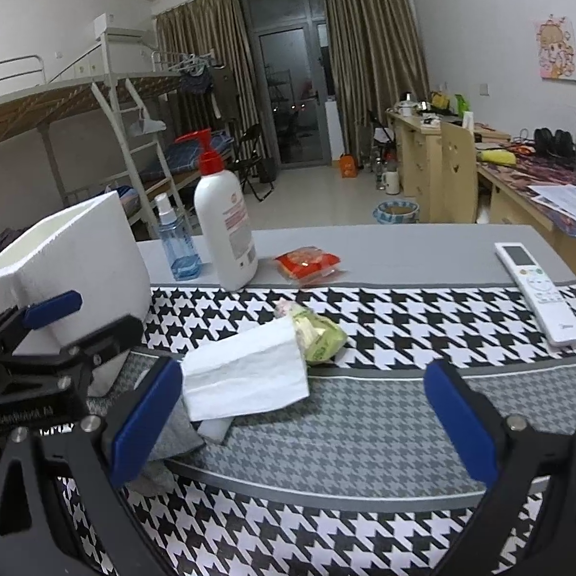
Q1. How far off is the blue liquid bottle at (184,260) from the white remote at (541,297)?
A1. 0.457 metres

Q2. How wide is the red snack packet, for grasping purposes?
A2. 0.068 metres

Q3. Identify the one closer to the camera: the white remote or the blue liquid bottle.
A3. the white remote

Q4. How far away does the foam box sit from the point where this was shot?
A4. 0.222 metres

